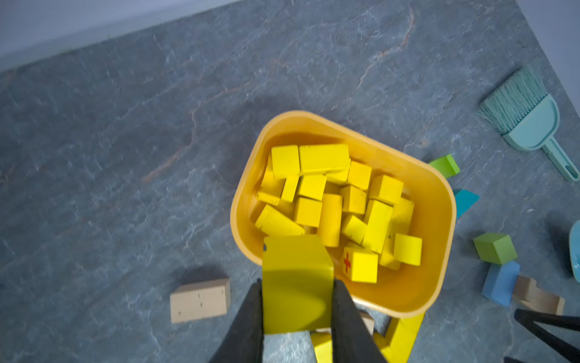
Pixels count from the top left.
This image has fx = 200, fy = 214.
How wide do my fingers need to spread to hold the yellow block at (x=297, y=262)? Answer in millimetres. 29
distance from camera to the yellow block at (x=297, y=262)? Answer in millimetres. 83
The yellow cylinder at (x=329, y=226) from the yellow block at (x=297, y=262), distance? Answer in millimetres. 178
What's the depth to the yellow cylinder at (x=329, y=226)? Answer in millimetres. 254
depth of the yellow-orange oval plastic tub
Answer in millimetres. 240
